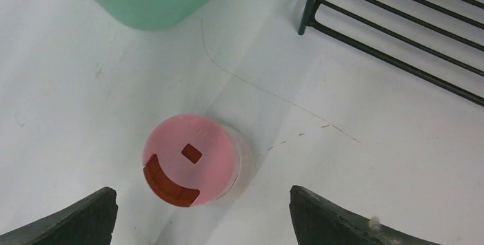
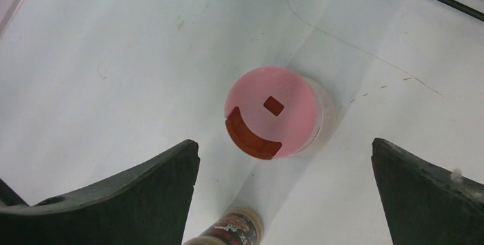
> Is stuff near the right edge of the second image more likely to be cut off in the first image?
No
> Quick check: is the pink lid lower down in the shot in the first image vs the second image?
Yes
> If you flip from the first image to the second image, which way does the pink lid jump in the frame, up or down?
Up
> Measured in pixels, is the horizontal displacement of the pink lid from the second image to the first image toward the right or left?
Left
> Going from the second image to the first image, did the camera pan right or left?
Right
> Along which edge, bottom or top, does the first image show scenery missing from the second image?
Top
